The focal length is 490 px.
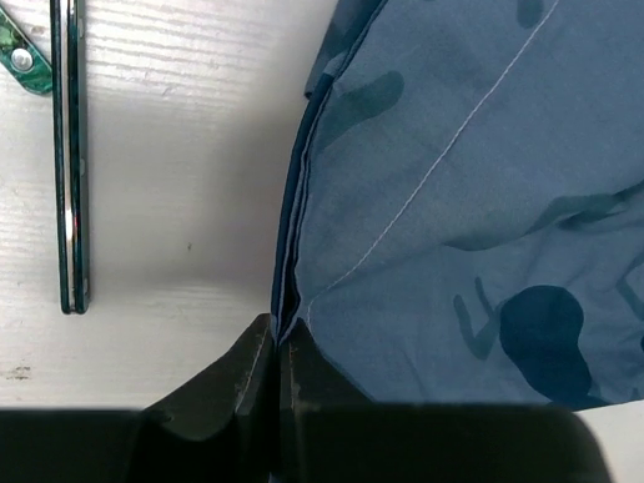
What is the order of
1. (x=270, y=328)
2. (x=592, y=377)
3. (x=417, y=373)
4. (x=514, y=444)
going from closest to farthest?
(x=514, y=444)
(x=270, y=328)
(x=417, y=373)
(x=592, y=377)

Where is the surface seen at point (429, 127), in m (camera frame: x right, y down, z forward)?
(0.037, -0.039, 0.170)

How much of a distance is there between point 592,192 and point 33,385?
0.775ft

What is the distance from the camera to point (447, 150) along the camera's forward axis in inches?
6.81

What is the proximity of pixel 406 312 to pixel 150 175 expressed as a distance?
13.2cm

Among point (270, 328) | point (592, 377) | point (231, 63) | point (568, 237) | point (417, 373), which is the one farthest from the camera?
point (592, 377)

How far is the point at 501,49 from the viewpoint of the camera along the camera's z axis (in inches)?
6.82

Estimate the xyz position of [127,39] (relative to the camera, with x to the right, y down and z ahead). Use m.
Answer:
(-0.069, -0.072, 0.173)

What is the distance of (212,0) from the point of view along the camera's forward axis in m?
0.180

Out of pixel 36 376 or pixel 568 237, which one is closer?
pixel 36 376

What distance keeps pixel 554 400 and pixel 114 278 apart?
0.808ft

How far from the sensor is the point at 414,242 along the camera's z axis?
0.183 m

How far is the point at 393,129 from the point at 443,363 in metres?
0.135

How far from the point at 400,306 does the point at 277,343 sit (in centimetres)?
12.6

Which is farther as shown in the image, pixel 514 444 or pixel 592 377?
pixel 592 377

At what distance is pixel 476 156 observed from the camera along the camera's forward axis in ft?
0.575

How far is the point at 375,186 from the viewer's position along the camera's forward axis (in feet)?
0.565

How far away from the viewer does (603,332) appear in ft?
0.961

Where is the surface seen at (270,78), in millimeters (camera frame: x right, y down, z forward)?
(-20, -64, 194)

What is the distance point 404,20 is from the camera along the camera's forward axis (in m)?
0.161

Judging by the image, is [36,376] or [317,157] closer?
[317,157]

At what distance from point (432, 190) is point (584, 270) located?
0.507 feet

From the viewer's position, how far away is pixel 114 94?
0.176 metres
